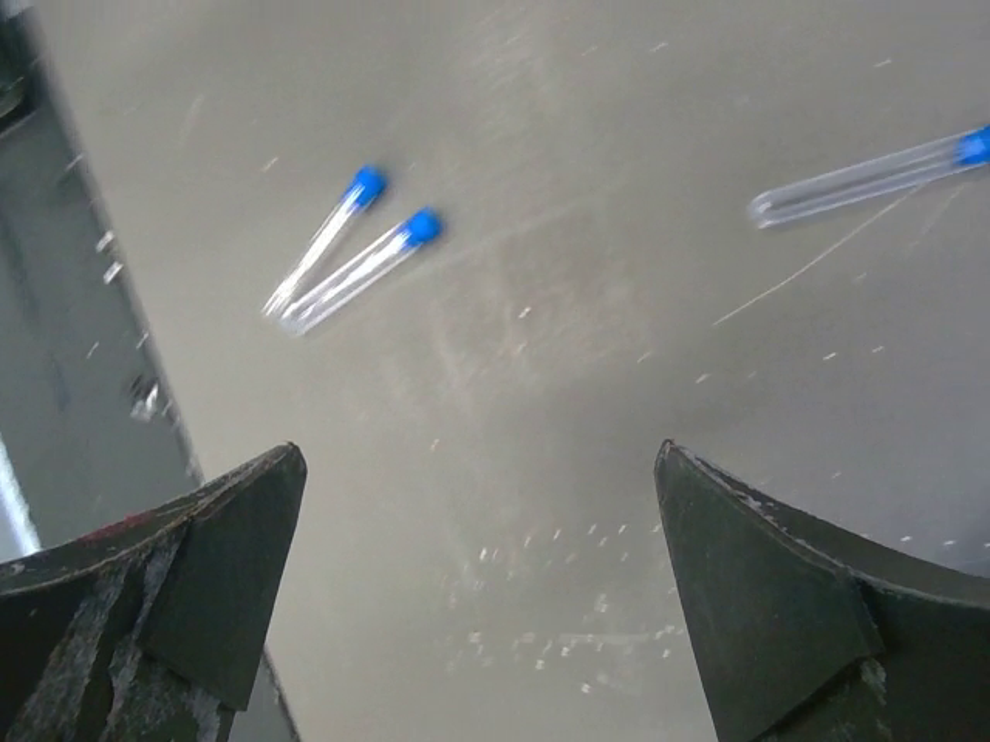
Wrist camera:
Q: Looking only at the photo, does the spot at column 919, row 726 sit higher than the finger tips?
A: no
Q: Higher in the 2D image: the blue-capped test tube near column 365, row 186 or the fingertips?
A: the blue-capped test tube near column 365, row 186
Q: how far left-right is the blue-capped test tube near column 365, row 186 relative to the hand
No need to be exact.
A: 0.05 meters left
